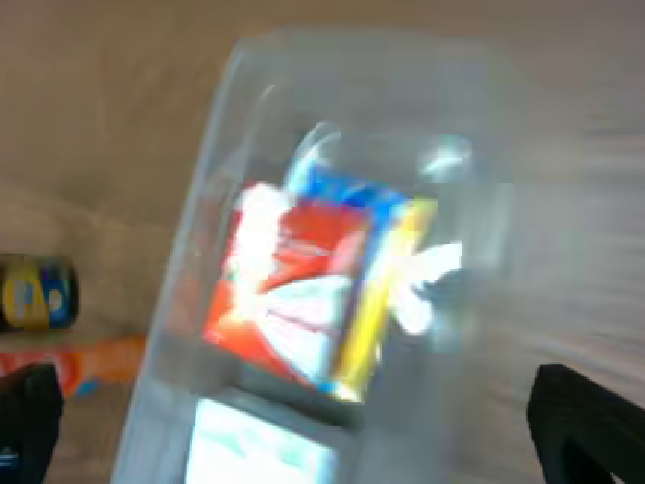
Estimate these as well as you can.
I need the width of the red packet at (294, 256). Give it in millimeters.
71 millimeters.
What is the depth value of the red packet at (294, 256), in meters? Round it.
0.26 meters.
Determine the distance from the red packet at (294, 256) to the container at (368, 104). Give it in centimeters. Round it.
12 centimeters.
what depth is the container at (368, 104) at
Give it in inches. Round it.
13 inches.
